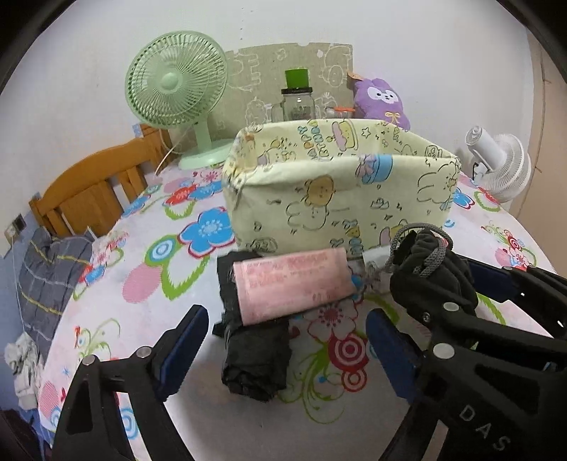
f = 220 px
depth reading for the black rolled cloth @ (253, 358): 10.9 cm
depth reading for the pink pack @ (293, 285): 14.2 cm
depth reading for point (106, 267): 22.5 cm
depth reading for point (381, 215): 15.7 cm
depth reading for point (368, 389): 11.1 cm
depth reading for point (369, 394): 10.8 cm
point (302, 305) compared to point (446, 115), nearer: Point (302, 305)
